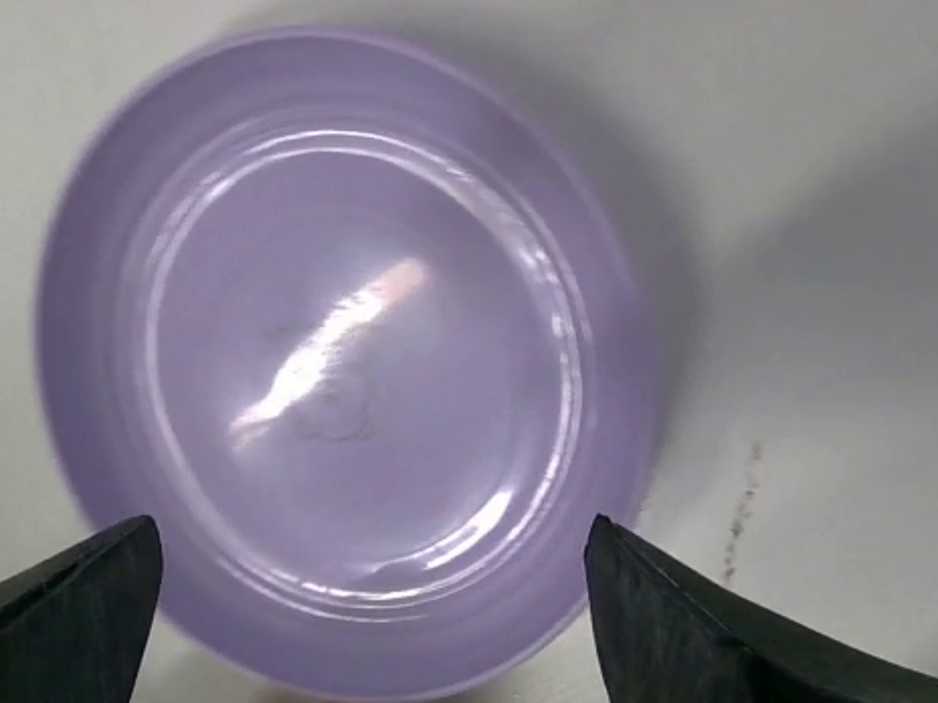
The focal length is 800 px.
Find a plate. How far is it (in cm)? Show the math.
Pixel: (344, 316)
Edges: (140, 93), (555, 635)
Apparent size = sqrt((555 - 140)^2 + (635 - 93)^2) = 683 px
Physical size: about 19.9 cm
Depth = focal length * physical size / apparent size = 800 * 19.9 / 683 = 23.3 cm
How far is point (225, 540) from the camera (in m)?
0.29
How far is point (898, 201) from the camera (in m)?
0.19
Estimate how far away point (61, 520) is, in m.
0.31
